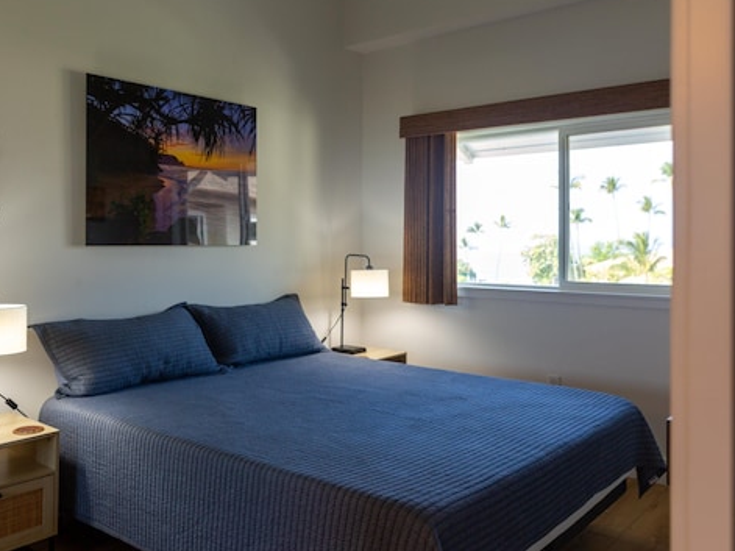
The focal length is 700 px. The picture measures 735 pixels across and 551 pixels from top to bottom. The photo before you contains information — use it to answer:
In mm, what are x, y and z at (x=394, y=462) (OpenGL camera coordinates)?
(83, -592, -2195)

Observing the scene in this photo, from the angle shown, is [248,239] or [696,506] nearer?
[696,506]

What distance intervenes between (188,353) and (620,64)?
2.77m

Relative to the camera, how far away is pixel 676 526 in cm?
43

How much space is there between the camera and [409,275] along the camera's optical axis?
465cm

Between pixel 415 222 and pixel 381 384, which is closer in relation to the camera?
pixel 381 384

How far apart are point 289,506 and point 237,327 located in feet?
6.17

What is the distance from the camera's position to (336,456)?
2236 millimetres

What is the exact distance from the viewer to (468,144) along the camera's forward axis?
4638 millimetres

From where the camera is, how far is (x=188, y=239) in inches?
153

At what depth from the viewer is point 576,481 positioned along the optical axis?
8.00ft

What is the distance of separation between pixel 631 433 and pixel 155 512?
1.92 meters

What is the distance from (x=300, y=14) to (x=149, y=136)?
1.50 m

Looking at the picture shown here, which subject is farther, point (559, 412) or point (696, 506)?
point (559, 412)

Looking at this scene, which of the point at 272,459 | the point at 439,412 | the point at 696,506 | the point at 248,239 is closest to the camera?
the point at 696,506

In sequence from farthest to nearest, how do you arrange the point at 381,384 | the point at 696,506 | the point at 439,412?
the point at 381,384 → the point at 439,412 → the point at 696,506

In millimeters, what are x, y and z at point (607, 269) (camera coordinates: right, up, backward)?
(1382, 35, -4052)

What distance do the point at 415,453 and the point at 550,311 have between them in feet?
7.03

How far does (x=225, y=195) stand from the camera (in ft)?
13.4

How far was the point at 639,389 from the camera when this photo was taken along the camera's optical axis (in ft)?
12.7

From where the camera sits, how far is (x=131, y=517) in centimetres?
249

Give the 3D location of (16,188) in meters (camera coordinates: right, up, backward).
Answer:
(-1.60, 0.40, -3.13)

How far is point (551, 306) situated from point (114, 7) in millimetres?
2925
